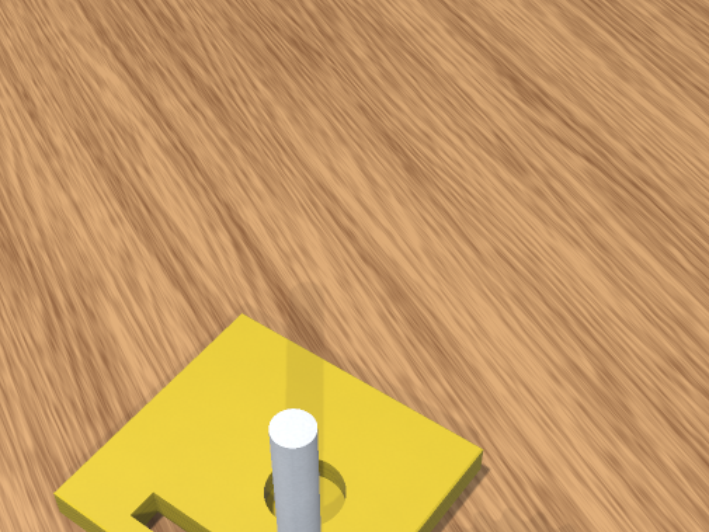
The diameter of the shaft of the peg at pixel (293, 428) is 1.0 centimeters.
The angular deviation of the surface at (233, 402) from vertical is 90°.
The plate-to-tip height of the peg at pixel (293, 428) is 6.9 centimeters.
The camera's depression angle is 46°.
